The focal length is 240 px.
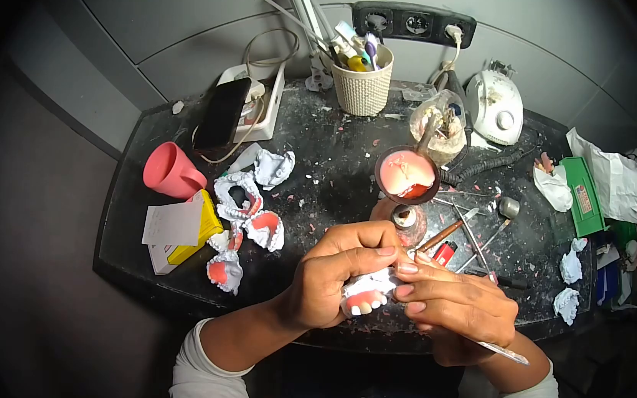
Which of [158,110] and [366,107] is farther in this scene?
[158,110]

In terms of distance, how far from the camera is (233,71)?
0.43m

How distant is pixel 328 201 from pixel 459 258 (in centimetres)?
21.8

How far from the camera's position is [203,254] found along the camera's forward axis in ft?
1.16

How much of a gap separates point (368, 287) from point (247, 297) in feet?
0.83

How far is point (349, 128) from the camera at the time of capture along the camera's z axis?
395 millimetres

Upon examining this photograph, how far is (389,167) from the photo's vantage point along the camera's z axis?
249 millimetres

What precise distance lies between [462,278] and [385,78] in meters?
0.30

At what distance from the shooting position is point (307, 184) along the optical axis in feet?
1.21

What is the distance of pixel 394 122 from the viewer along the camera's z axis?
1.268 ft

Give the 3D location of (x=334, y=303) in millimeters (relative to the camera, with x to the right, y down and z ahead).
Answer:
(12, 78, 166)

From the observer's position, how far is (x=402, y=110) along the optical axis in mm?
396

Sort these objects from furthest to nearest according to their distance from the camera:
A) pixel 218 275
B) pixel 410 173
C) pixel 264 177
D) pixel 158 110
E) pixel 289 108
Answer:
pixel 158 110
pixel 289 108
pixel 264 177
pixel 218 275
pixel 410 173

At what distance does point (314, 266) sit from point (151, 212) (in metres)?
0.37

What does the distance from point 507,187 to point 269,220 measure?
1.320ft

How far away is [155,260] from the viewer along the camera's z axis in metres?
0.33

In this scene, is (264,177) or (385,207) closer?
(385,207)

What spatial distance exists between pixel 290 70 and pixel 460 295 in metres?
0.49

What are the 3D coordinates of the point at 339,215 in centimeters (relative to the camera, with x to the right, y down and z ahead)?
(3.0, 2.5, 34.3)

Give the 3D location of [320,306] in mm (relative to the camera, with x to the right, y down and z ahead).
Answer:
(1, 79, 163)

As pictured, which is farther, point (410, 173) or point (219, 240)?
point (219, 240)

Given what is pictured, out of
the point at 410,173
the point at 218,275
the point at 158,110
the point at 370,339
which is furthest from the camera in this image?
the point at 158,110

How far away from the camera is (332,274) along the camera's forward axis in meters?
0.16
